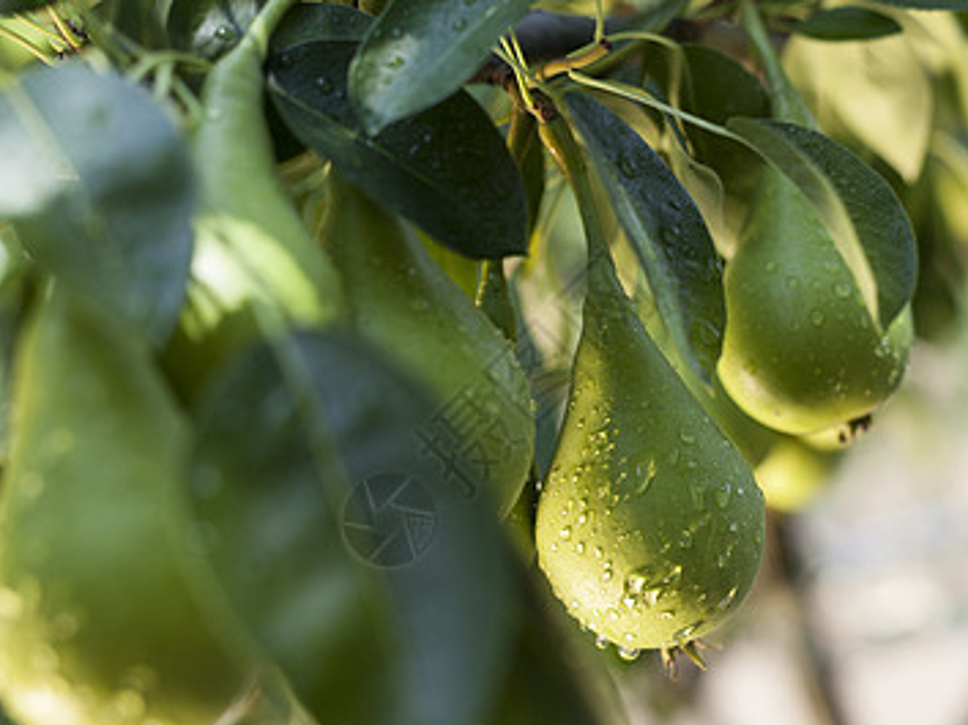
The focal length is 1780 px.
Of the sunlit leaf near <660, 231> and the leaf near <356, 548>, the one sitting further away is the sunlit leaf.
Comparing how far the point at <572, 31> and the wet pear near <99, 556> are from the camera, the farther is the point at <572, 31>.
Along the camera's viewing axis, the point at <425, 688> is 28.8cm out.
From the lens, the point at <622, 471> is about 42.6cm away.
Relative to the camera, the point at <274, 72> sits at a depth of 41.2cm.
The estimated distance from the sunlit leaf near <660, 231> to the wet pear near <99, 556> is 18.5cm.
